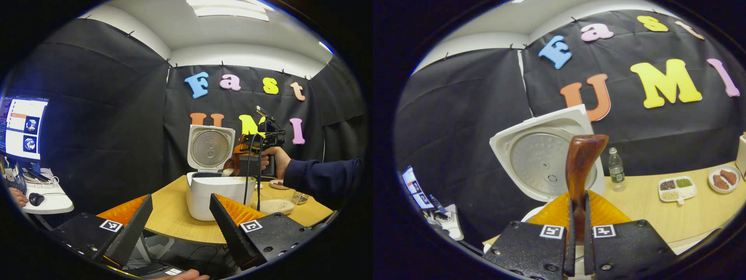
Work out which of the point at (565, 212) and the point at (645, 214) is closer to the camera.
the point at (565, 212)
Roughly how far is the point at (475, 108) from the point at (551, 214) in the actual scene? Round it. Don't use digits.
one hundred eleven centimetres
Farther one, the point at (551, 214) or the point at (656, 155)?
the point at (656, 155)
Of the point at (642, 182) and the point at (475, 108), which one is farther from the camera?
the point at (475, 108)
distance from the point at (642, 182) to the point at (656, 155)? Round it. Don't use digits.
twenty centimetres
What's the distance to the point at (494, 161) from the camera position? Round it. Don't use digits.
eighty-five centimetres
What distance is there between the point at (645, 214) and the point at (565, 212)? Round it. Don't use digits.
forty-two centimetres
